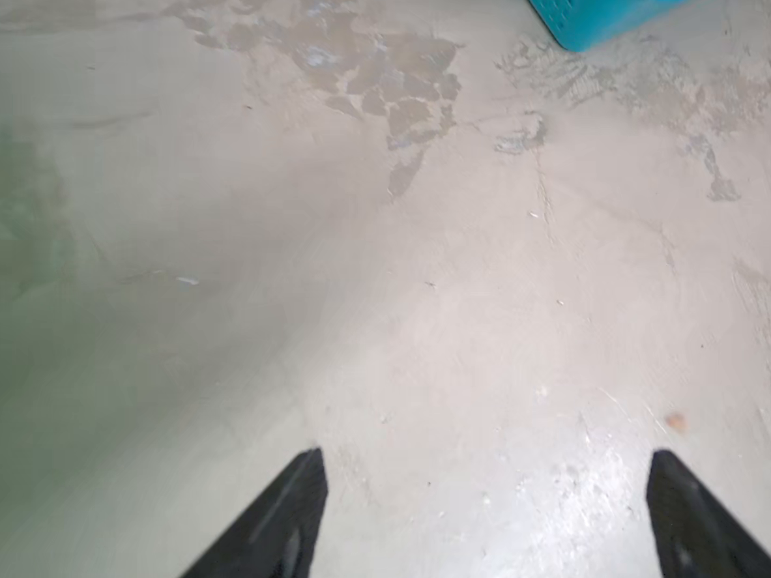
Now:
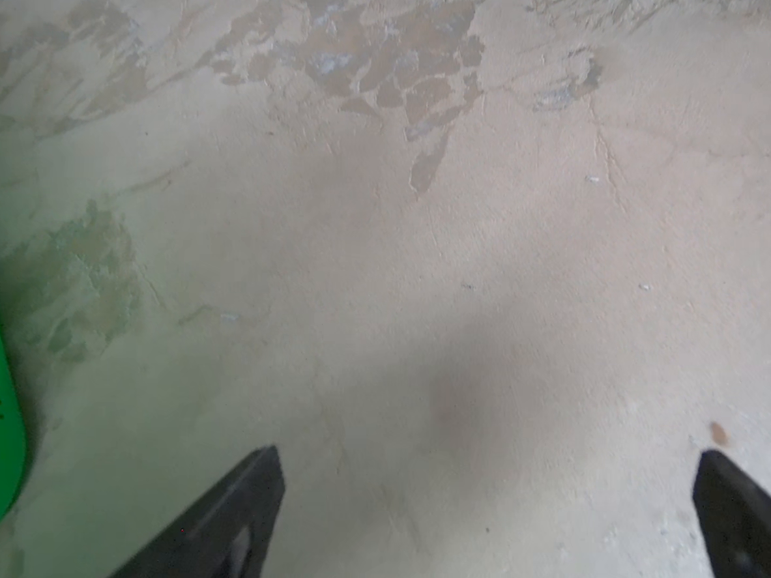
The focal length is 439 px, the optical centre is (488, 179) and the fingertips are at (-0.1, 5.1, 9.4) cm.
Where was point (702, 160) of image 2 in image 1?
[606, 216]
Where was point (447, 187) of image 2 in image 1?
[419, 197]
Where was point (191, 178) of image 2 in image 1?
[150, 131]
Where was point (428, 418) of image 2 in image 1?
[386, 392]
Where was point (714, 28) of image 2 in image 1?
[622, 123]
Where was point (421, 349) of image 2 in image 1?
[385, 332]
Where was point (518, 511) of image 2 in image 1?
[454, 468]
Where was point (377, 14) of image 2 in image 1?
[368, 26]
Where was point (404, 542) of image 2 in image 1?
[357, 495]
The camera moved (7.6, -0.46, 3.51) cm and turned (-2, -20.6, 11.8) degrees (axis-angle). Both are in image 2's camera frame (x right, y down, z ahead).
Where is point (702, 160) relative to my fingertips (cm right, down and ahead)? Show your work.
Same point in image 1: (606, 216)
Lens distortion: small
Without the rotation = (606, 216) rotated by (2, 20.6, -11.8) degrees = (806, 158)
Parallax in x = 806 - 702 = 104 px
Pixels from centre = 806 - 488 = 318 px
Depth = (focal length * move right - pixels from centre * move ahead) / parallax = (439 * 7.6 - 318 * 3.51) / 104 = (3336.4 - 1116.18) / 104 = 2220.22 / 104 = 21.3 cm
Right of the camera = (x - centre x) * depth / focal length = (702 - 488) * 21.3 / 439 = 10.4 cm
Down from the camera = (y - centre y) * depth / focal length = (160 - 179) * 21.3 / 439 = -0.9 cm
Offset = (right, down, depth) - fingertips = (10.4, -0.9, 21.3) - (-0.1, 5.1, 9.4) = (10.5, -6.0, 11.9) cm
Would closing now pinch that exact spot? no
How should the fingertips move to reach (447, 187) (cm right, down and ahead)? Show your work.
Same point in image 1: (419, 197)
Lens distortion: small
Without the rotation = (419, 197) rotated by (2, 20.6, -11.8) degrees = (581, 179)
Parallax in x = 581 - 447 = 134 px
Pixels from centre = 581 - 488 = 93 px
Depth = (focal length * move right - pixels from centre * move ahead) / parallax = (439 * 7.6 - 93 * 3.51) / 134 = (3336.4 - 326.43) / 134 = 3009.97 / 134 = 22.5 cm
Right of the camera = (x - centre x) * depth / focal length = (447 - 488) * 22.5 / 439 = -2.1 cm
Down from the camera = (y - centre y) * depth / focal length = (187 - 179) * 22.5 / 439 = 0.4 cm
Offset = (right, down, depth) - fingertips = (-2.1, 0.4, 22.5) - (-0.1, 5.1, 9.4) = (-2.0, -4.7, 13.1) cm
Would closing now pinch that exact spot? no
